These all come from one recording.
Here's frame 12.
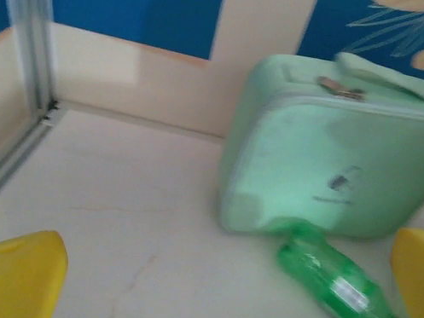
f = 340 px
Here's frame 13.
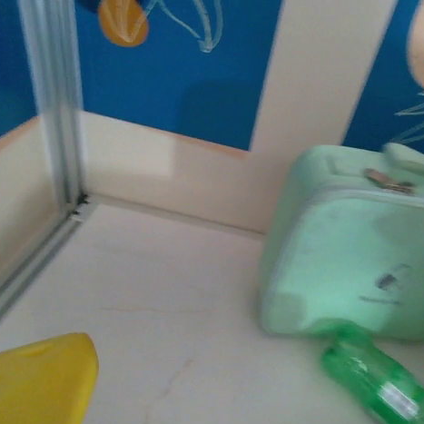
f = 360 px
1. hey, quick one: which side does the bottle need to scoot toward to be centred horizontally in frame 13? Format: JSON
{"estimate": "left"}
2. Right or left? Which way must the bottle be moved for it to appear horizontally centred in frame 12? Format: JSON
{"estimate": "left"}
